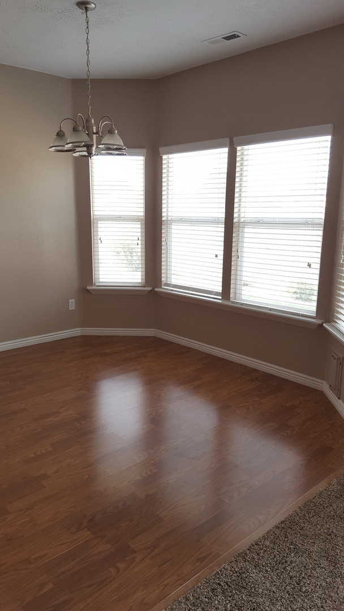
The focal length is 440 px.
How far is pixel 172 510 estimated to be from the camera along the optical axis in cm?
218

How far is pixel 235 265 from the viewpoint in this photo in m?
4.18

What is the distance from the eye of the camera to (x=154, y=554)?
1.89 m

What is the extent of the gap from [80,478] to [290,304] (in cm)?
228

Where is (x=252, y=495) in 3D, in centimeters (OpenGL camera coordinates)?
(42, -101, -230)

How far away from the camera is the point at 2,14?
3105 mm

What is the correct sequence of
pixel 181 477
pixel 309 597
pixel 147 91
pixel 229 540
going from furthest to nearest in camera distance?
pixel 147 91, pixel 181 477, pixel 229 540, pixel 309 597

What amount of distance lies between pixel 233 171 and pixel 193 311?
1506 mm

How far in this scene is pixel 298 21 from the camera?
3166mm

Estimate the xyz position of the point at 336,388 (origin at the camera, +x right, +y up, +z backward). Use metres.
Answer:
(1.27, -0.64, -3.37)

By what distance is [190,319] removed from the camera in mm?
4762

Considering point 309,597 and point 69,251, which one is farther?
point 69,251

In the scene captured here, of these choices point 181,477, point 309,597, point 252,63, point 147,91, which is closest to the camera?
point 309,597

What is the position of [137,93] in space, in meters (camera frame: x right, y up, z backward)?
(-0.37, 2.28, -4.69)

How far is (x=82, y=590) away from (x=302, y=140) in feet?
11.0

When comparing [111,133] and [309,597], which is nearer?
[309,597]

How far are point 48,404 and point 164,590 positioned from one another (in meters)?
1.92

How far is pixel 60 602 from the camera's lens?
1648 mm

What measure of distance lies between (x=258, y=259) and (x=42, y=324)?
8.22 feet

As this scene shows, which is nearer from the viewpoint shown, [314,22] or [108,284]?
[314,22]

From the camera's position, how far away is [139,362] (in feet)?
14.1

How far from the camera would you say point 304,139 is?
349 centimetres

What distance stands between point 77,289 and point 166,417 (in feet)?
7.93
